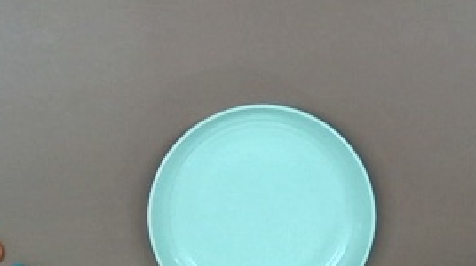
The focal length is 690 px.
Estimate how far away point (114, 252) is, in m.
0.63
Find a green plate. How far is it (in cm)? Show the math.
Position in the image: (263, 201)
Opposite edges: (148, 216), (373, 216)
Size in pixels = 373 - 148 = 225 px
Physical size ≈ 19.8 cm
Depth = focal length · physical size / size in pixels = 690 · 19.8 / 225 = 60.7 cm
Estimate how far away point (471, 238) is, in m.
0.63
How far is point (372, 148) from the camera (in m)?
0.62
